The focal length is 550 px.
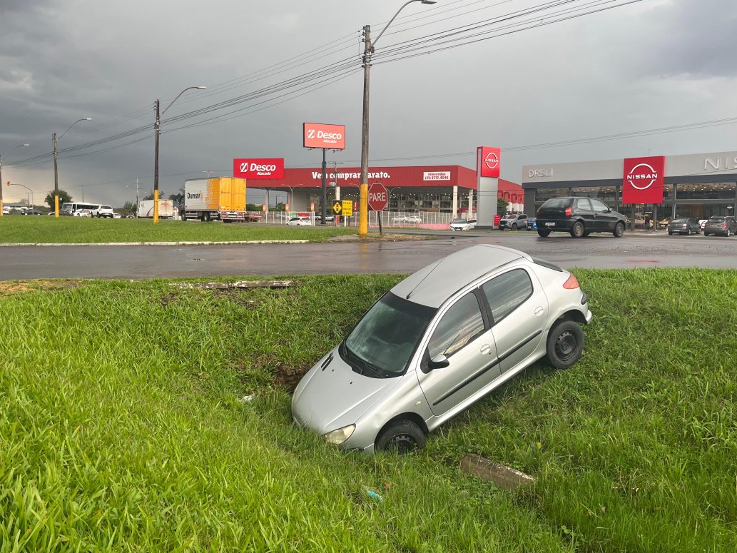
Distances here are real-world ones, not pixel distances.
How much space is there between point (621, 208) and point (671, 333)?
59.1m

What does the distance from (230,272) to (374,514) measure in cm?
875

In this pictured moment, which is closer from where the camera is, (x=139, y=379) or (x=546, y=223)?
(x=139, y=379)

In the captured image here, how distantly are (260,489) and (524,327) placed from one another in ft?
12.5

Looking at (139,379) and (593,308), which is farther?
(593,308)

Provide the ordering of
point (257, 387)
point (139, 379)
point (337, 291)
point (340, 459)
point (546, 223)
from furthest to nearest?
point (546, 223) → point (337, 291) → point (257, 387) → point (139, 379) → point (340, 459)

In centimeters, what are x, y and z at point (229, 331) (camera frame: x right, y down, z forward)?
(-202, 79, 794)

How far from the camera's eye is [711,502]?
430 centimetres

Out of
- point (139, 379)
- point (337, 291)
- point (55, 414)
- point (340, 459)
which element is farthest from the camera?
point (337, 291)

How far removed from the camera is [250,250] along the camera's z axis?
1819 centimetres

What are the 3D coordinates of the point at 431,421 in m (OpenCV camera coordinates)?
(0.65, 1.51, 5.75)

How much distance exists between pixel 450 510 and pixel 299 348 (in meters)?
4.20

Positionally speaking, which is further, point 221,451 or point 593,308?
point 593,308

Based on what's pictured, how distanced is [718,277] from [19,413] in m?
9.22

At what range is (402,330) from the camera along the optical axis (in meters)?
6.13

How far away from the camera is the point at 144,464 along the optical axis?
3163 millimetres

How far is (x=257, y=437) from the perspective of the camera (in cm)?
497

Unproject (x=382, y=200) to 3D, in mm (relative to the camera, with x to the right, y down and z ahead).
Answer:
(668, -3558, 25721)

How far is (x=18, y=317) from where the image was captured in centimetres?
643

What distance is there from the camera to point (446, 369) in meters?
5.73

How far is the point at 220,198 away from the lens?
176 ft

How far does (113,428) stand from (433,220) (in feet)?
186

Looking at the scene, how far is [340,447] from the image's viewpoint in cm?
522
